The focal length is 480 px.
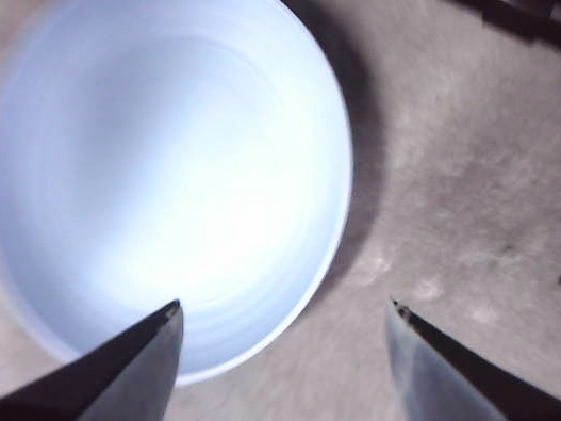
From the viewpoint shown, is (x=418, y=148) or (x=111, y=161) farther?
(x=111, y=161)

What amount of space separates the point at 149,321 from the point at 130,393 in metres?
0.02

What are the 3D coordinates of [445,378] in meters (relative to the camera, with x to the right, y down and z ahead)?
(0.033, 0.034, 0.096)

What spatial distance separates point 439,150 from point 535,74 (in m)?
0.05

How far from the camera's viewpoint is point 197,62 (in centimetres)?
25.1

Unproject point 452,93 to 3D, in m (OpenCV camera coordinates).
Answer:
(0.077, -0.053, 0.215)

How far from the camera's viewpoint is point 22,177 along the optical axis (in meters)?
0.27

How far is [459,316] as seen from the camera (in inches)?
8.32

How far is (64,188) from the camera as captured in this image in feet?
0.89

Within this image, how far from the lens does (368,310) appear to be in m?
0.22

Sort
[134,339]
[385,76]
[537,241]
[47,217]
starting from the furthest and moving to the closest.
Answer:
1. [47,217]
2. [385,76]
3. [537,241]
4. [134,339]

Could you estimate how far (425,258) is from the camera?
0.22 metres

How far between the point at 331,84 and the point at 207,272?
11.1 centimetres

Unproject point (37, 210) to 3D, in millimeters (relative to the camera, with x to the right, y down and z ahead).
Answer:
(-133, 0, 269)

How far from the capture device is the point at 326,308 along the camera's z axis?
230 millimetres

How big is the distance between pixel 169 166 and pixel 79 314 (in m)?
0.09

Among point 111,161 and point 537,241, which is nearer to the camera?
point 537,241

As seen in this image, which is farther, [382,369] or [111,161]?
[111,161]

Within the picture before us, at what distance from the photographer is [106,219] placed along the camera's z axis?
0.867 feet

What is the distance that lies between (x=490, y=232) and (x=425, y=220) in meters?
0.03

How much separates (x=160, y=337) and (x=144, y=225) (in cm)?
15.7

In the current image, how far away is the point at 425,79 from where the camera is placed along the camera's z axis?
0.22 m

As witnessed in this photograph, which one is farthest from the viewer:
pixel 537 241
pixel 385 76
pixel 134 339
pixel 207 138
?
pixel 207 138
